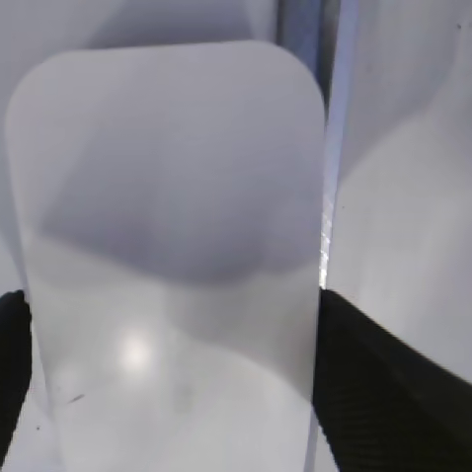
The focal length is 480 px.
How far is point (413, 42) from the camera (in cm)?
12.6
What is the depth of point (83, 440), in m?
0.12
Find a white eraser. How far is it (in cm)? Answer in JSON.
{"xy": [169, 248], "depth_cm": 9.8}
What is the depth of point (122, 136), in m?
0.09
